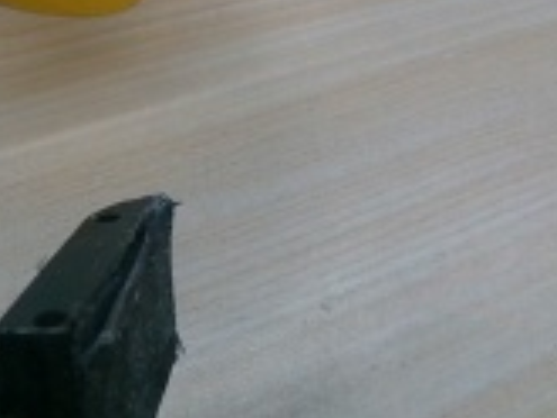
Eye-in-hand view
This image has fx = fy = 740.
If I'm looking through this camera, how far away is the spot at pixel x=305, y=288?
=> 15 centimetres
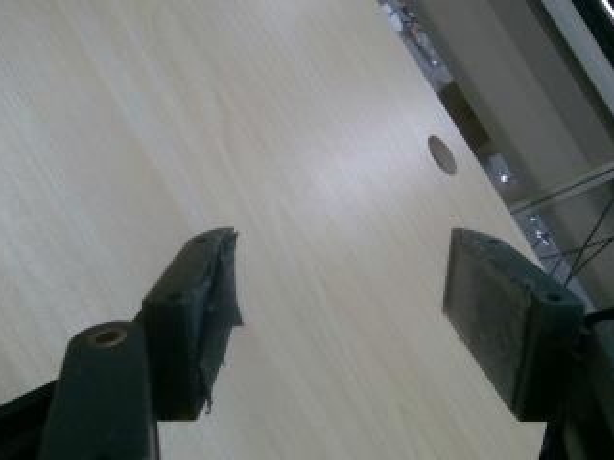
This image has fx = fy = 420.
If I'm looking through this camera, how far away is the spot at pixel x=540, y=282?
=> 8 centimetres
